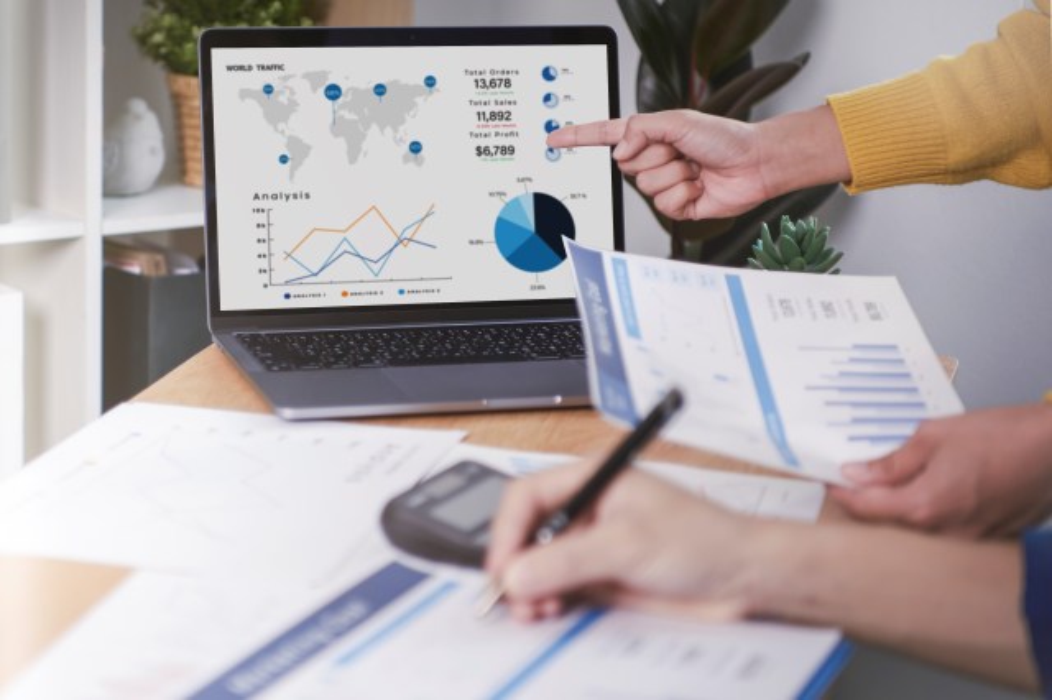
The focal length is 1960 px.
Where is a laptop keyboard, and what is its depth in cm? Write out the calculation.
Pixel: (415, 345)
Opposite edges: (244, 345), (582, 339)
Span in pixels = √((582 - 244)² + (345 - 339)²) = 338 px
Actual span ≈ 23.3 cm
Distance from the camera = focal length × actual span / span in pixels = 1960 × 23.3 / 338 = 135.1 cm
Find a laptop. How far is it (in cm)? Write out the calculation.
Pixel: (403, 214)
Opposite edges: (206, 257), (613, 168)
Span in pixels = √((613 - 206)² + (257 - 168)²) = 417 px
Actual span ≈ 30.0 cm
Distance from the camera = focal length × actual span / span in pixels = 1960 × 30.0 / 417 = 141.0 cm
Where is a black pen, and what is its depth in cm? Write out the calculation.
Pixel: (599, 480)
Opposite edges: (479, 615), (681, 393)
Span in pixels = √((681 - 479)² + (615 - 393)²) = 300 px
Actual span ≈ 14.4 cm
Distance from the camera = focal length × actual span / span in pixels = 1960 × 14.4 / 300 = 94.1 cm
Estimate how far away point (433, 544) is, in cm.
99.8
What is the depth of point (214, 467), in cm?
112.0
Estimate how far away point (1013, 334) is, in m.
1.90
